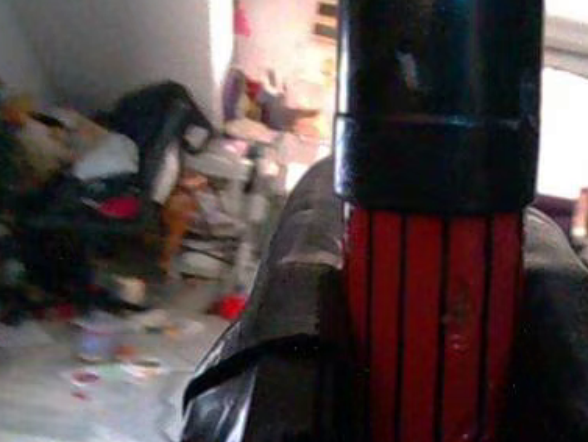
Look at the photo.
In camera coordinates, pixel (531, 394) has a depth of 0.060m.
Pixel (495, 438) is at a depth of 0.065m.
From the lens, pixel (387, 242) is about 0.064m away.
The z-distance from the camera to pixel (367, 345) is 0.067m.
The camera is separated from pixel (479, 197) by 0.059m.
